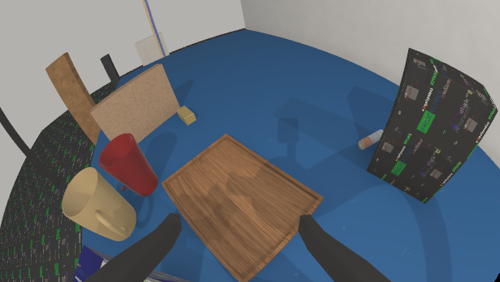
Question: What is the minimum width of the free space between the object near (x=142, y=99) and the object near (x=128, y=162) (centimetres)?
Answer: 10.2

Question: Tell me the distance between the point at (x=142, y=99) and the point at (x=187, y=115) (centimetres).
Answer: 12.2

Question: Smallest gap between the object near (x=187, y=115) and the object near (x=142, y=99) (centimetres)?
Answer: 2.6

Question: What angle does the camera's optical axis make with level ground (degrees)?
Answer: 45

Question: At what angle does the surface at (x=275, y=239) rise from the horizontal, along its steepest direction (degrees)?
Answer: 0

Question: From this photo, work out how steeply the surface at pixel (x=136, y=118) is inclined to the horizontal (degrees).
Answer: 90

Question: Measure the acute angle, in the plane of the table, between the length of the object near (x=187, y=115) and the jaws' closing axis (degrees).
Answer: 49

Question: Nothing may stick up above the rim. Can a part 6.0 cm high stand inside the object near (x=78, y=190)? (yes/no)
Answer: Yes.

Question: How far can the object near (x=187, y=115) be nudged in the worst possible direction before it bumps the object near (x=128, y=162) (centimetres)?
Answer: 14.4

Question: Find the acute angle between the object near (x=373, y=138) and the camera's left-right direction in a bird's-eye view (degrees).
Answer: 19

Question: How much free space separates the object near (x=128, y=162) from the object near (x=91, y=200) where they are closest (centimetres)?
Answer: 0.9

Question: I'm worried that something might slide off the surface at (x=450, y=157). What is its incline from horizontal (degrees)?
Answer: 90

